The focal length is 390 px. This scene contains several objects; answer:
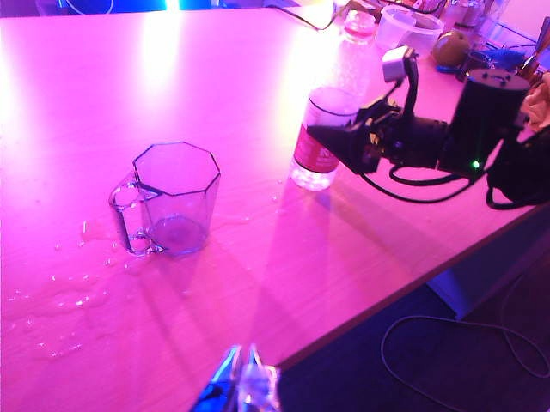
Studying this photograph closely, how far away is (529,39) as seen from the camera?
1.205 metres

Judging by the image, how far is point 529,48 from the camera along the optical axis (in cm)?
115.4

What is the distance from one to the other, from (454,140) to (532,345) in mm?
1479

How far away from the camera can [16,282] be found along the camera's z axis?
375 millimetres

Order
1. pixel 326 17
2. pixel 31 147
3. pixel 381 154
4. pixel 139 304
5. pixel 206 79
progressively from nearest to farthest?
1. pixel 139 304
2. pixel 381 154
3. pixel 31 147
4. pixel 206 79
5. pixel 326 17

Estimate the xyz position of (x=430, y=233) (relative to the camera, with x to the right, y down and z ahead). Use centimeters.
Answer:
(20.4, 3.7, 53.9)

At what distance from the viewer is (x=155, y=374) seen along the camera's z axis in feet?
1.119

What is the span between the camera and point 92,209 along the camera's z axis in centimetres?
45.7

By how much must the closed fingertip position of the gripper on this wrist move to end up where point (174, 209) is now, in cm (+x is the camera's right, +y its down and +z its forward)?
(-9.2, -3.6, 27.4)

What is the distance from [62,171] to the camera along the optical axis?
0.490m

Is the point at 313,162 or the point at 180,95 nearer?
the point at 313,162

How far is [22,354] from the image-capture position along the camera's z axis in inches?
13.03

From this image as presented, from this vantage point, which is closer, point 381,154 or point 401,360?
point 381,154

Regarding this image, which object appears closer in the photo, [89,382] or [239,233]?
[89,382]

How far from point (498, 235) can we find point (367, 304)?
279mm

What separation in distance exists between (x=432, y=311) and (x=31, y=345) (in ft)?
4.812

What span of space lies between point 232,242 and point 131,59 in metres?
0.459

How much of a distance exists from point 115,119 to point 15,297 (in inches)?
12.03

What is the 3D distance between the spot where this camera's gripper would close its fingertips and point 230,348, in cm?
29.6

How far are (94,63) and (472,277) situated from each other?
132.2 centimetres

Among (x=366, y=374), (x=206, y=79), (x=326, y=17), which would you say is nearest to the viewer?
(x=206, y=79)

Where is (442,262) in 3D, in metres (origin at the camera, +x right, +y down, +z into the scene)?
(0.206, 0.071, 0.505)

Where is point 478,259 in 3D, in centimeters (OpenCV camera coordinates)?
(66.9, 18.0, 134.0)

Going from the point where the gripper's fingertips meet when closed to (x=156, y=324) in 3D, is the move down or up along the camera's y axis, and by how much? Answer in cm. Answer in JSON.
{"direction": "down", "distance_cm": 7.4}

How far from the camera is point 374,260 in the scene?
0.484 m

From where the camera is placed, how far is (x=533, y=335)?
1542 millimetres

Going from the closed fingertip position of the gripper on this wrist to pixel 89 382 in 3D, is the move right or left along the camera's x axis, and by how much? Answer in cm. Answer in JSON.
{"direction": "left", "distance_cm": 15.1}
